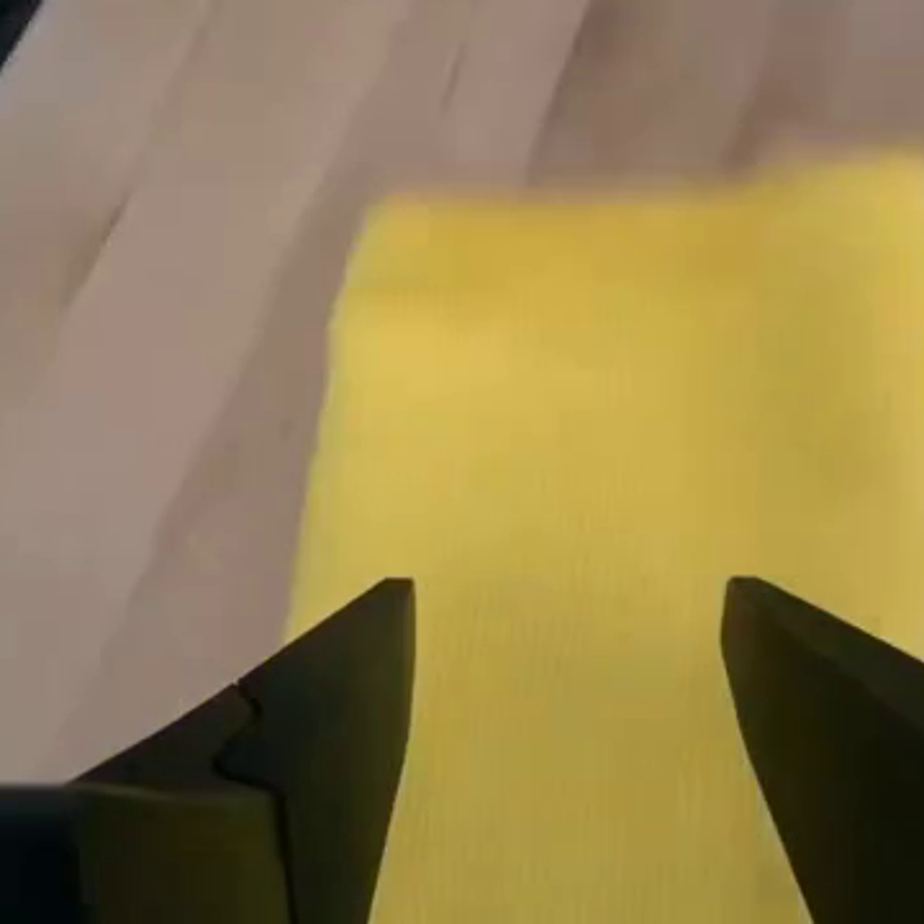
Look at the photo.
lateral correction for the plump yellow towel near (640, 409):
right
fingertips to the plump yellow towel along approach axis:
5.9 centimetres
